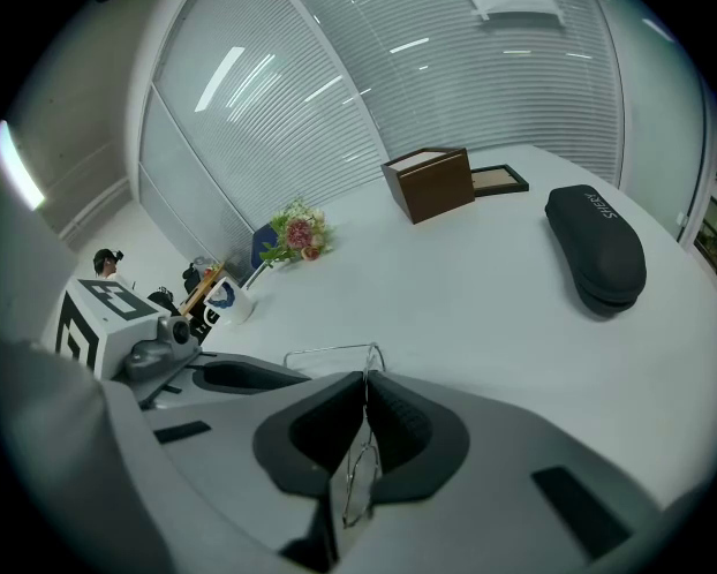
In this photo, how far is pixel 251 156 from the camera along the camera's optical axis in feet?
2.464

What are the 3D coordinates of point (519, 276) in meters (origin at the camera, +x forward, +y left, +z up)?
(0.138, -0.162, 0.011)

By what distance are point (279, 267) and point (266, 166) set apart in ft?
2.384

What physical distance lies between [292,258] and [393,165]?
36.1 cm

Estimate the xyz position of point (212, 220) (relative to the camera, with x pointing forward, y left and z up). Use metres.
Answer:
(1.287, 1.336, 0.603)

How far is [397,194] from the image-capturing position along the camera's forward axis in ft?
1.116

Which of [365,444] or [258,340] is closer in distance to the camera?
[365,444]

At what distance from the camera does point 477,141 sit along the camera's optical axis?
452 mm

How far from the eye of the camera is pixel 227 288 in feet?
1.031

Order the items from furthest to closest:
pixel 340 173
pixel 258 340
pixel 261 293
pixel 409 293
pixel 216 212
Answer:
pixel 216 212 → pixel 340 173 → pixel 261 293 → pixel 258 340 → pixel 409 293

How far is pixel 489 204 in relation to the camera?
0.237m

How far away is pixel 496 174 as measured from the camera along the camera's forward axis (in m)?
0.283

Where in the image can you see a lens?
[359,467]

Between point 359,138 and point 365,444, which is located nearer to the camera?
point 365,444

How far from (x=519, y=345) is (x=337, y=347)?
17.4 centimetres

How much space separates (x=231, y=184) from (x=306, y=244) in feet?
3.630

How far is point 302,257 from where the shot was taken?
44.0 centimetres

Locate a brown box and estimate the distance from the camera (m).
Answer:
(428, 184), 0.249 m

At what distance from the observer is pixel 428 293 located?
18.3 centimetres
